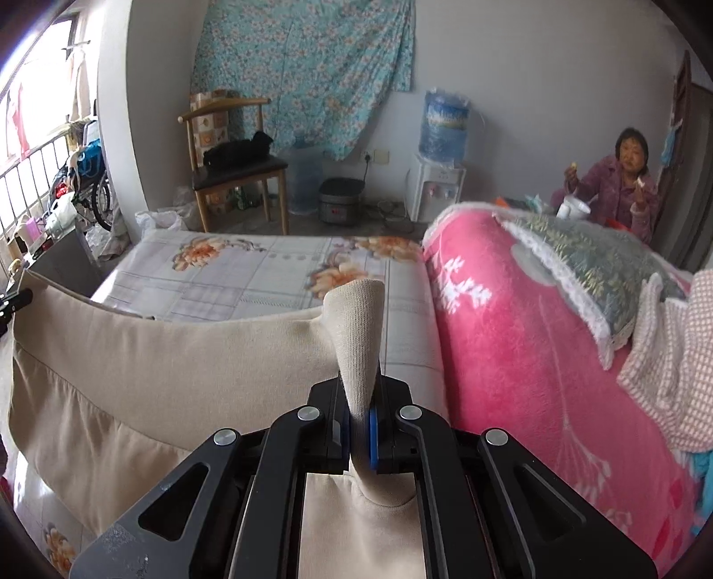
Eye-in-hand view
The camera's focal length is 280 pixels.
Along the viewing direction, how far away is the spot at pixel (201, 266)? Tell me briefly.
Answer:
From the viewpoint of this photo, the spot at pixel (201, 266) is 39.6cm away.
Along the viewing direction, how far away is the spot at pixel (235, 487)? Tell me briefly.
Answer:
From the viewpoint of this photo, the spot at pixel (235, 487) is 5.3cm away.
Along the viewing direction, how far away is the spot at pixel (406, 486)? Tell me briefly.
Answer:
From the viewpoint of this photo, the spot at pixel (406, 486) is 9.3cm away.
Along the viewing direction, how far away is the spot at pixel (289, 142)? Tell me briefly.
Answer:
From the viewpoint of this photo, the spot at pixel (289, 142) is 140.1cm away.
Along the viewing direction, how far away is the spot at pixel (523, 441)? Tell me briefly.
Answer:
From the viewpoint of this photo, the spot at pixel (523, 441) is 18.5cm away.
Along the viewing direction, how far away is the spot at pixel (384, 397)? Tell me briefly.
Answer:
From the viewpoint of this photo, the spot at pixel (384, 397) is 8.9cm away.
